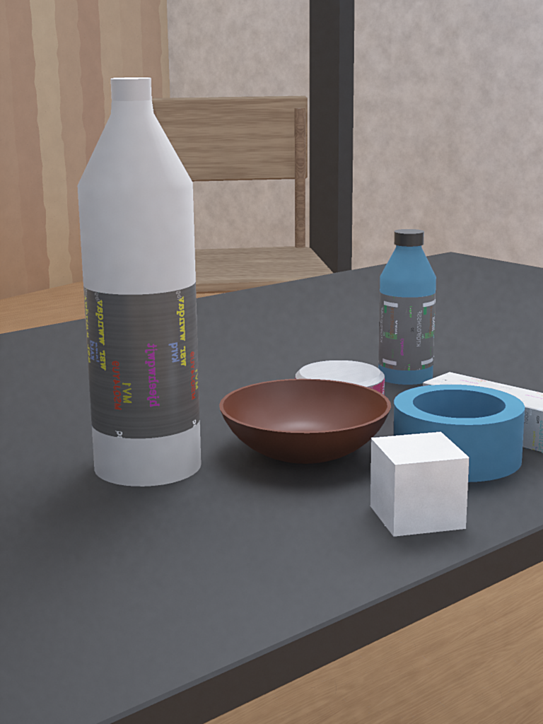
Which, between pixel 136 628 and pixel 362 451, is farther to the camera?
pixel 362 451

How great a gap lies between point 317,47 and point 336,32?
0.100m

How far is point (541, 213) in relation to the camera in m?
3.978

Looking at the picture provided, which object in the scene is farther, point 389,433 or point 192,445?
point 389,433

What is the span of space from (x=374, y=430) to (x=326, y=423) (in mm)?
91

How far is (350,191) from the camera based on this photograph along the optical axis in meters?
3.677

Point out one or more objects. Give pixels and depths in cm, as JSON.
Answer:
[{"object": "cube", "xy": [418, 483], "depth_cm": 75.4}]

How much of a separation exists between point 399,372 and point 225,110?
1.786m

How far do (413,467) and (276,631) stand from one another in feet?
0.560

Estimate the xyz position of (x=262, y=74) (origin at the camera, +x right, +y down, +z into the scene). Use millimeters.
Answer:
(-38, -1229, 4617)

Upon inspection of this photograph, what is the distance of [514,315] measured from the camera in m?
1.384

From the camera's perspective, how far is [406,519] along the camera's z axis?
760mm

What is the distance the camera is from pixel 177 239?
2.673 ft

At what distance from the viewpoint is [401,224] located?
14.306ft

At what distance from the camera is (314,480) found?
0.862 metres

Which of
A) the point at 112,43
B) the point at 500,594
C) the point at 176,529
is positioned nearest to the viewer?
the point at 176,529

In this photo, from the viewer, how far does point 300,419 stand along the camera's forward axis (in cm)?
97.1

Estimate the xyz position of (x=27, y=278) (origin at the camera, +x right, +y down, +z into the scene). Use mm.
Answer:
(-1014, -348, 4481)
